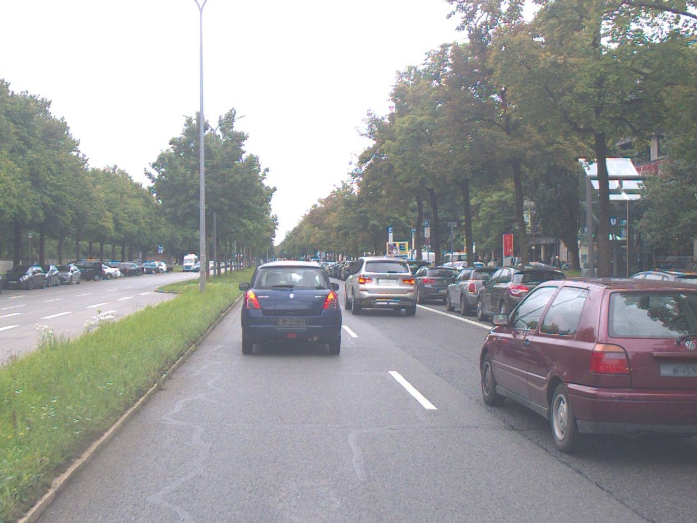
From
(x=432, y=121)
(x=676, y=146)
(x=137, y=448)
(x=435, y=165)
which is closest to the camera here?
(x=137, y=448)

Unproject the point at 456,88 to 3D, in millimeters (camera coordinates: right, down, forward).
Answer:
(3763, -5774, 31704)

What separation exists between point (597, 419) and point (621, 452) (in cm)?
28

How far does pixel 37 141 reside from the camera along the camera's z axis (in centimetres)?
6133

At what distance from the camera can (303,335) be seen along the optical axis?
45.8 ft

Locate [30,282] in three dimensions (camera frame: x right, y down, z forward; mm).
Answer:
(-19883, 1268, 55338)

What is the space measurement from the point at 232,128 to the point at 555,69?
32313 mm

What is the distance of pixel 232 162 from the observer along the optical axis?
170 feet

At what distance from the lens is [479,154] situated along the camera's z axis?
3220 centimetres

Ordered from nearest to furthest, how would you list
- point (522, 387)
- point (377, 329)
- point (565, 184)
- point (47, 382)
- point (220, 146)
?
point (47, 382)
point (522, 387)
point (377, 329)
point (220, 146)
point (565, 184)

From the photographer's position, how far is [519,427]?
28.5ft

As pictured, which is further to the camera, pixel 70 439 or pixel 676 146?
pixel 676 146

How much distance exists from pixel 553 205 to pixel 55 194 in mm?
40252

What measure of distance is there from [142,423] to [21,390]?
4.37 ft

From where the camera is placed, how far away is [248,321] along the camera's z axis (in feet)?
46.0

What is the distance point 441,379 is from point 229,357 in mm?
3901

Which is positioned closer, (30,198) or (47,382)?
(47,382)

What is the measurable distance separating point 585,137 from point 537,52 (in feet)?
11.3

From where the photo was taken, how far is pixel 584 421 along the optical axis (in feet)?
23.6

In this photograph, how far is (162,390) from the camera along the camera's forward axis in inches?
408

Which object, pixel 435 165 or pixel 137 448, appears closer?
pixel 137 448

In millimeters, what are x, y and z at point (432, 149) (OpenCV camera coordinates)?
(3006, -3828, 32439)

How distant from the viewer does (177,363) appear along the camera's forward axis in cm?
1232
